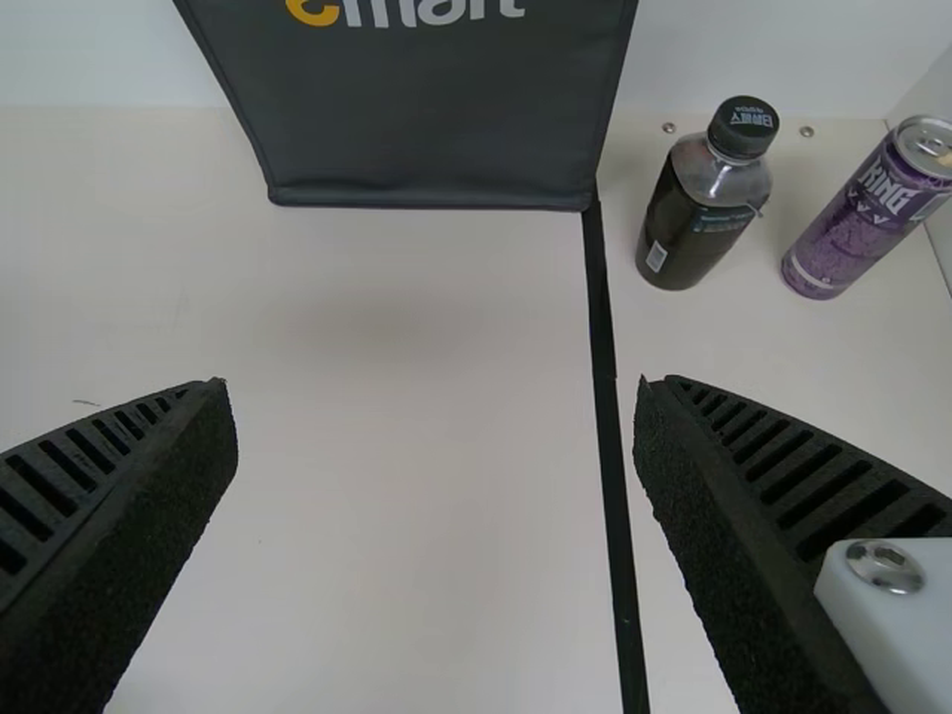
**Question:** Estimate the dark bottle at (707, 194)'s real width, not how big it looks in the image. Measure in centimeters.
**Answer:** Around 7.4 centimeters, I'd say.

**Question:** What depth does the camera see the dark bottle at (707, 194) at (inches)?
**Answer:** Maybe 15.6 inches.

